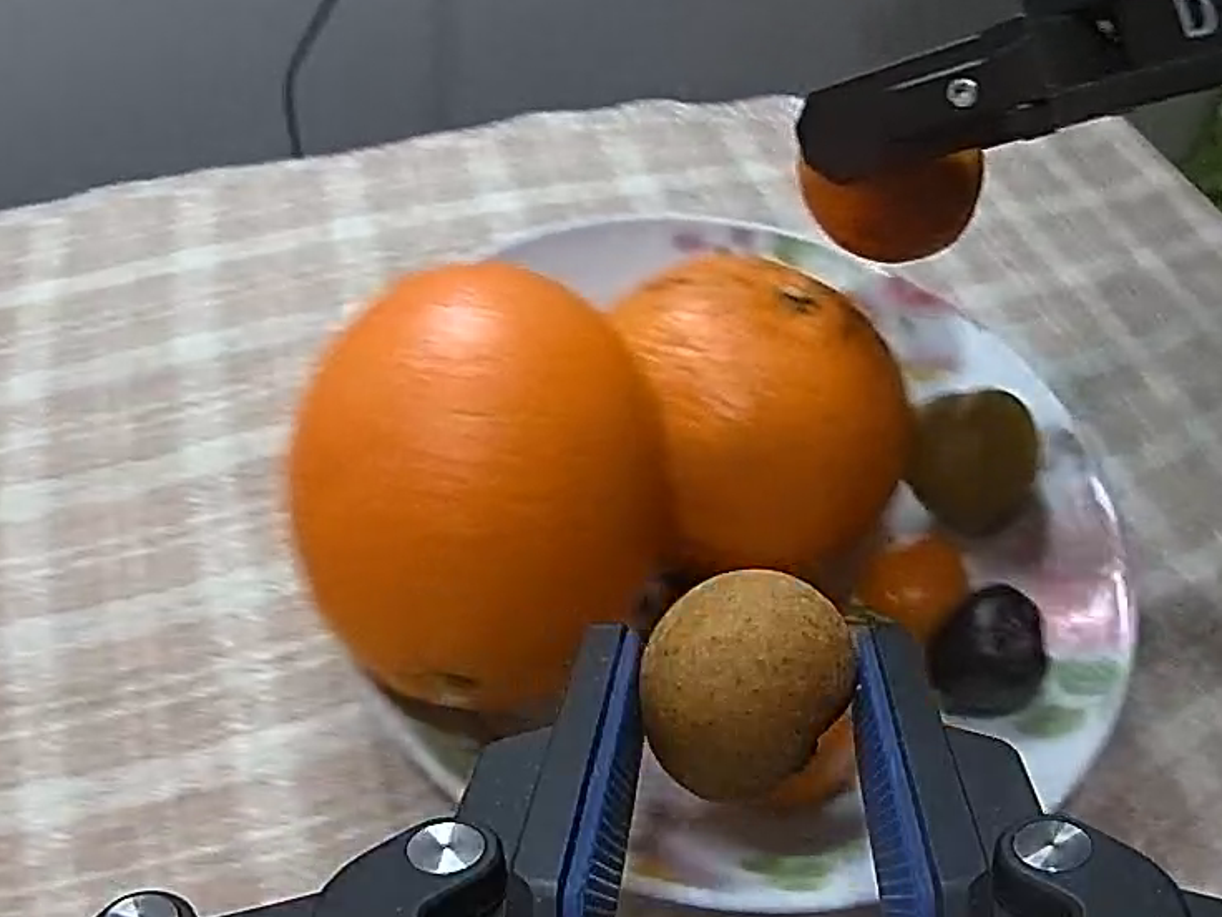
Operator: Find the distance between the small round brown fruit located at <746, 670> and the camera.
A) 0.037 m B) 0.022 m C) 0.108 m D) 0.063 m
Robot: C
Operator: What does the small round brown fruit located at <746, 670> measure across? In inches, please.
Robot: 0.9 in
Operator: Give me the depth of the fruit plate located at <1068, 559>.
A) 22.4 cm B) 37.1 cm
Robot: A
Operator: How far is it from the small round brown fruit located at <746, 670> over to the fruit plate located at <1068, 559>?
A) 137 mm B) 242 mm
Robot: A
